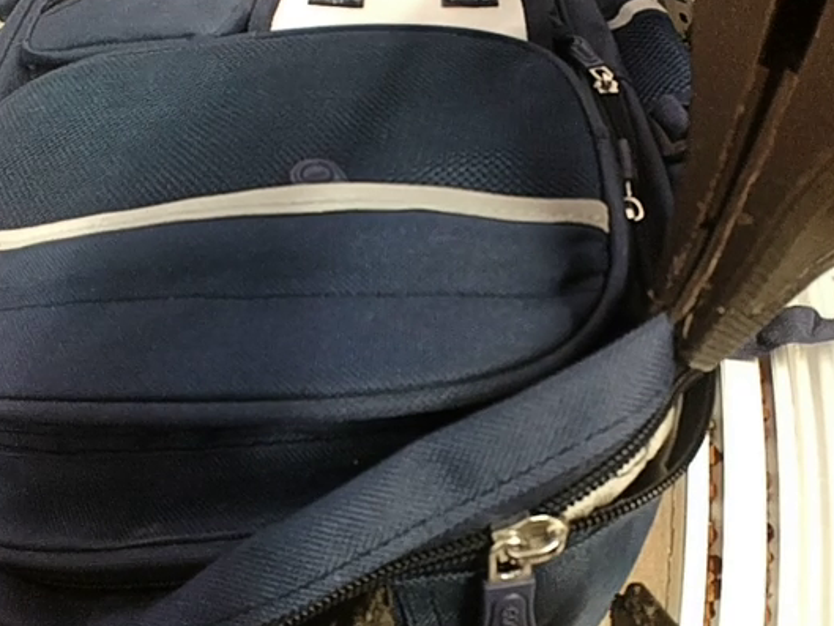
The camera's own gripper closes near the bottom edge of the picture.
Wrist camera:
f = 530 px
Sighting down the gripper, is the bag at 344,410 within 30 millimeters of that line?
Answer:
no
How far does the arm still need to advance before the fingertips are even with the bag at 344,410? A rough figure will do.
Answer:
approximately 15 millimeters
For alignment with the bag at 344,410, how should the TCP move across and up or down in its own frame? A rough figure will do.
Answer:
left: 28 millimeters / up: 37 millimeters
